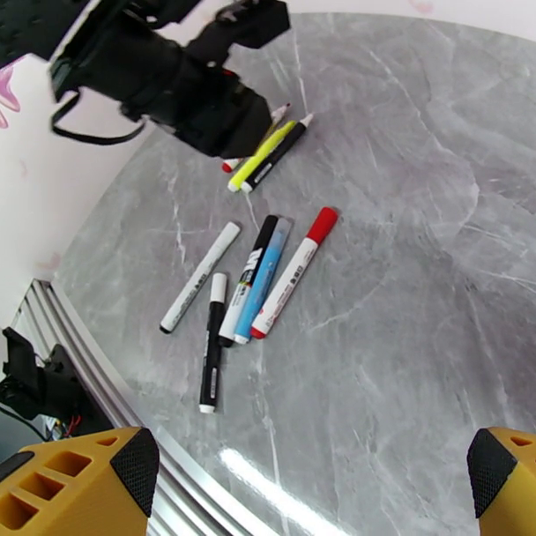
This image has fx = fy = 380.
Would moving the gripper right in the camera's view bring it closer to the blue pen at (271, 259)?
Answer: no
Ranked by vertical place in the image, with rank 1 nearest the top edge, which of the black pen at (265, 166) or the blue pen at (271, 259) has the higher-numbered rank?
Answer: the blue pen
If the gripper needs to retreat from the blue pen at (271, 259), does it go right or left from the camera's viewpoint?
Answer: right
